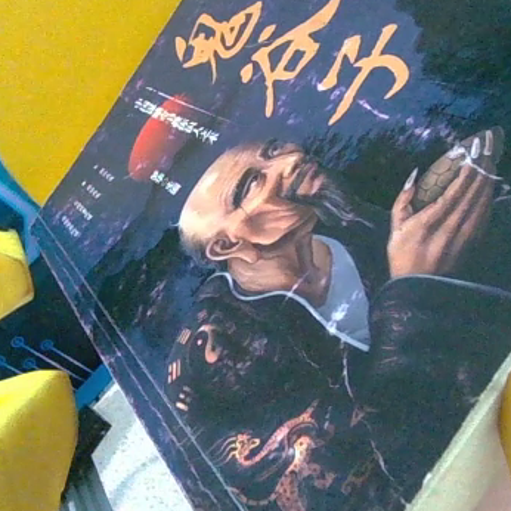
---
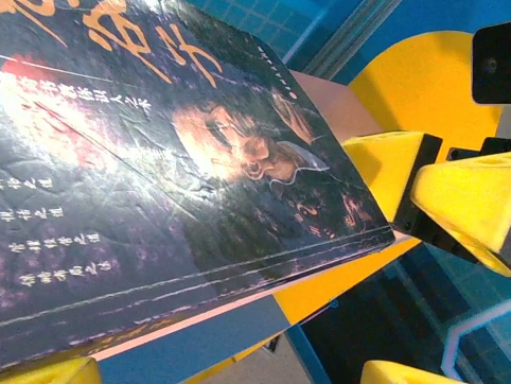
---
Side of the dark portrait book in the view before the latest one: right.
